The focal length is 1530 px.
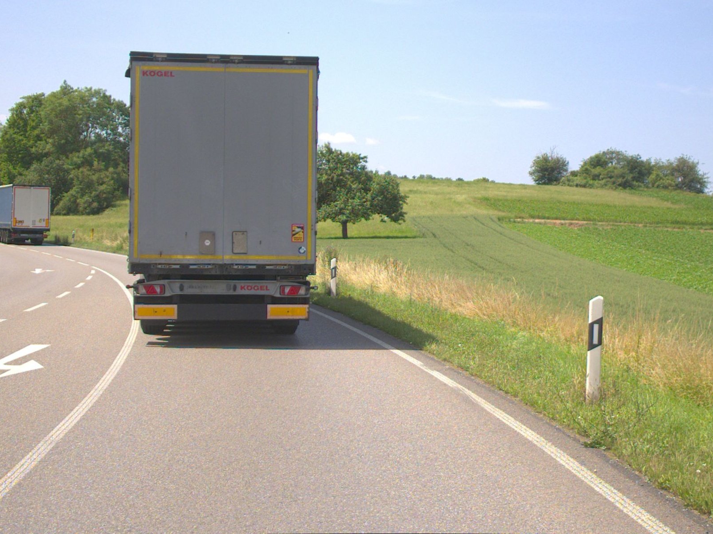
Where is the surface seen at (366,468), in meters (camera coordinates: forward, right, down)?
(10.24, 0.06, 1.34)

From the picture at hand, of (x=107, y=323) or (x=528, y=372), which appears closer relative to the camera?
(x=528, y=372)

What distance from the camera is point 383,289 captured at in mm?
33538

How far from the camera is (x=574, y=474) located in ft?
32.8

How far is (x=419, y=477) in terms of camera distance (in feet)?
32.6

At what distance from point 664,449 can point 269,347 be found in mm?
10569

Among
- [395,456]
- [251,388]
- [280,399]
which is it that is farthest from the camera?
[251,388]

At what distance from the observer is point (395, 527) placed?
26.9 ft

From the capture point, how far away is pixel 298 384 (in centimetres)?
1591

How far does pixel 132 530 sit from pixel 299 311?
12.3 m

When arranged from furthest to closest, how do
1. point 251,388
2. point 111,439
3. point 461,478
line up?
point 251,388 > point 111,439 > point 461,478

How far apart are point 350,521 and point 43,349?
12.6 metres

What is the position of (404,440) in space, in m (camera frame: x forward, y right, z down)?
(11.56, 0.37, 1.31)

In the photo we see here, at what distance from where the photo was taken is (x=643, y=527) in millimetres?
8173

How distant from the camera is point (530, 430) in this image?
12284mm

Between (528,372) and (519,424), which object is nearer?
(519,424)

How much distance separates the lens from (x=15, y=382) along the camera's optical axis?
15795 millimetres

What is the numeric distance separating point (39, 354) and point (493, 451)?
954 cm

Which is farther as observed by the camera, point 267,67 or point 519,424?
point 267,67

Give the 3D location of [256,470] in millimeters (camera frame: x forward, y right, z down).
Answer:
(10204, -671, 1351)

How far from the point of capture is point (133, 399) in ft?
47.1

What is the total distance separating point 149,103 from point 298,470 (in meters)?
10.8

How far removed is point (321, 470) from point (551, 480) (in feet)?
5.07
